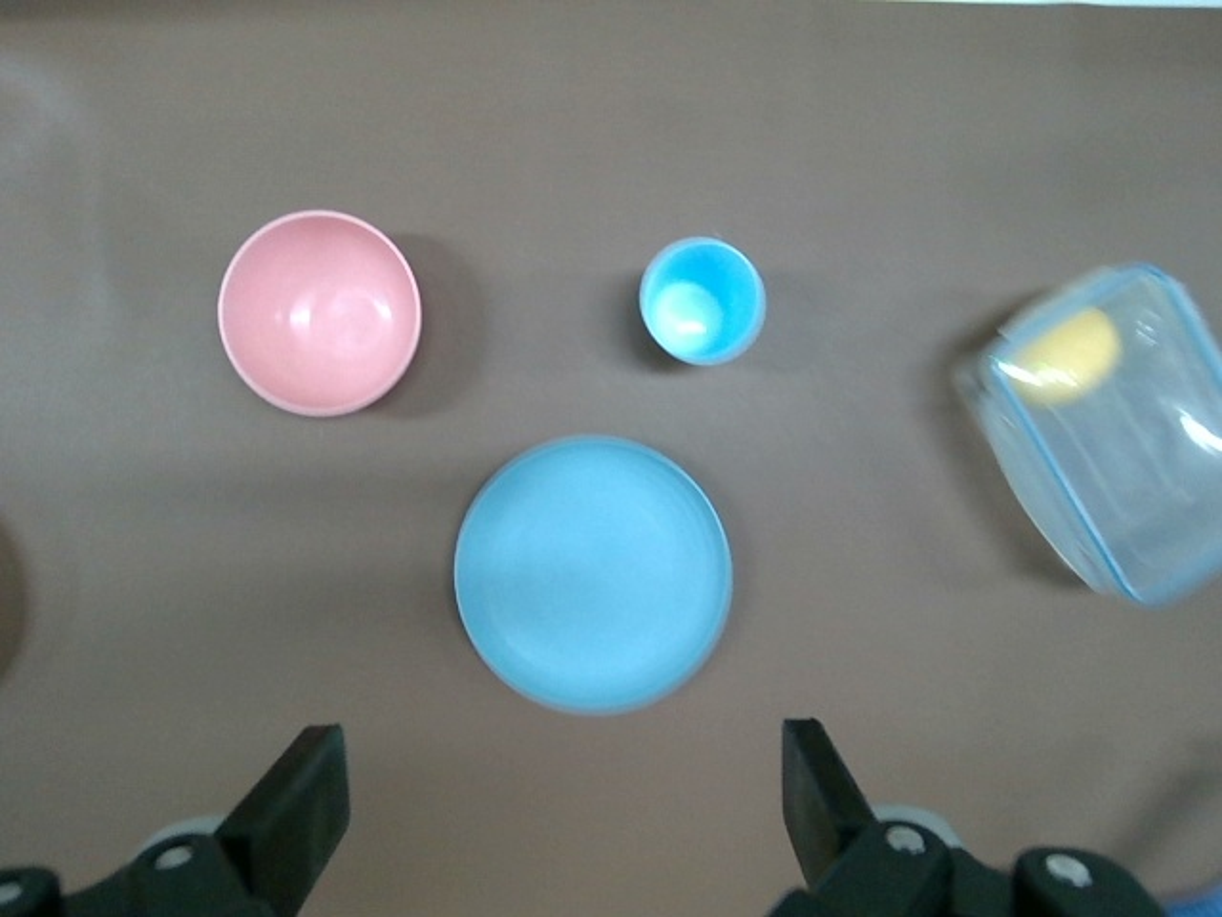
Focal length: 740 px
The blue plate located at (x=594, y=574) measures 20.5 centimetres across.
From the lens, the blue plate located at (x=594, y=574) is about 55.1 centimetres away.
